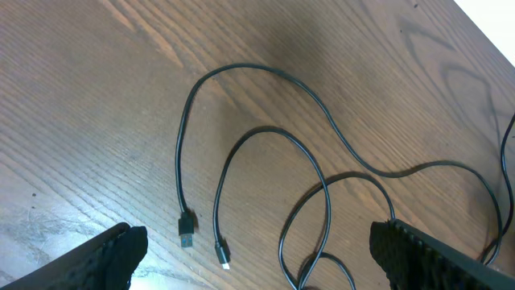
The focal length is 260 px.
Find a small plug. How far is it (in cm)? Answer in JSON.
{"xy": [187, 225], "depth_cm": 28.1}
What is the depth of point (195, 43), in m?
0.291
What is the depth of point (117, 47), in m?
0.269
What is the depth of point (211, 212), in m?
0.291
